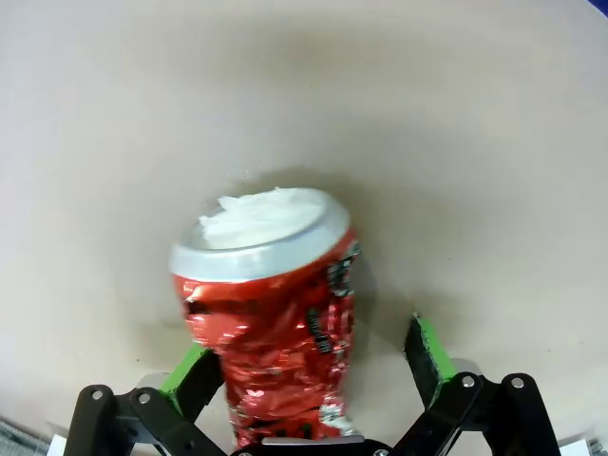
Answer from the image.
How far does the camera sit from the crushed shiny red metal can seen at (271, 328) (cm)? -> Close to 9.5 cm.
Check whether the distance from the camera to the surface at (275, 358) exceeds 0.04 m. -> yep
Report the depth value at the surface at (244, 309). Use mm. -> Maybe 93 mm.
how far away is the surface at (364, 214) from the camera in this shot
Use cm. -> It's 12.5 cm away.
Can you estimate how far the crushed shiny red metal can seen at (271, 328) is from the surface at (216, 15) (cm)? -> roughly 10.3 cm
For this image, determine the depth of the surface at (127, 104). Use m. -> Its depth is about 0.107 m.
